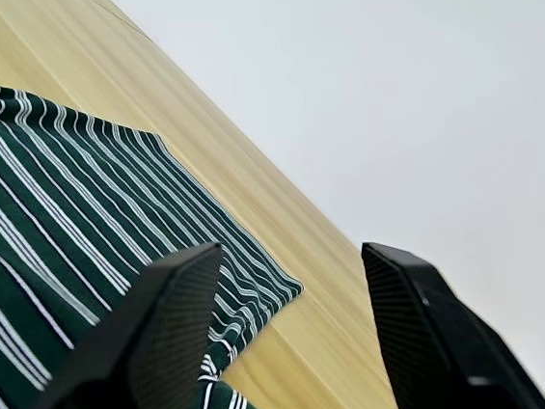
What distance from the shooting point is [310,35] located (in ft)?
2.10

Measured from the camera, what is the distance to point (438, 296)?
64 mm

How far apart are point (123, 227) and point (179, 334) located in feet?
0.62

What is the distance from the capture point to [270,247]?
396 mm

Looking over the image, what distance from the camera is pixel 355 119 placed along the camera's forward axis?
0.64 metres

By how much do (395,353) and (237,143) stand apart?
0.60 m

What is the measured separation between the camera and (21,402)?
10.6 cm

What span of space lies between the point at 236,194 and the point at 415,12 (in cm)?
49.0

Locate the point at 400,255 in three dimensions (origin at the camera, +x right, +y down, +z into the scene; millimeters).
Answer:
(35, 14, 82)

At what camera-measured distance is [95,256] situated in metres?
0.19

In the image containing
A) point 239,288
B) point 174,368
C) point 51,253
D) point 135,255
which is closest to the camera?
point 174,368

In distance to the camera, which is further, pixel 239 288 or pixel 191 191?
pixel 191 191

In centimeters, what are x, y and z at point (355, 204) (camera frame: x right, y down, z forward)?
(18.5, 0.0, 66.4)

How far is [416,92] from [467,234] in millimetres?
306

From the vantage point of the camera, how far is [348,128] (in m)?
0.65

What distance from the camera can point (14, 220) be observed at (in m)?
0.17

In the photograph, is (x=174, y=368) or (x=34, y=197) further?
(x=34, y=197)
